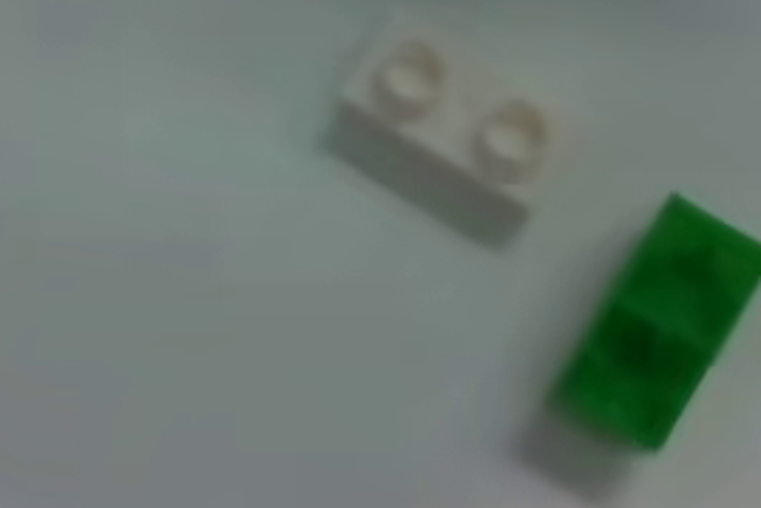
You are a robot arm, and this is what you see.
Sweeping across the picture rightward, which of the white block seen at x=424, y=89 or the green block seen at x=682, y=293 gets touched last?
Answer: The green block.
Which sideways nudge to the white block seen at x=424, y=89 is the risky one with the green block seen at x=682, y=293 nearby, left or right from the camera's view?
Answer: Right.
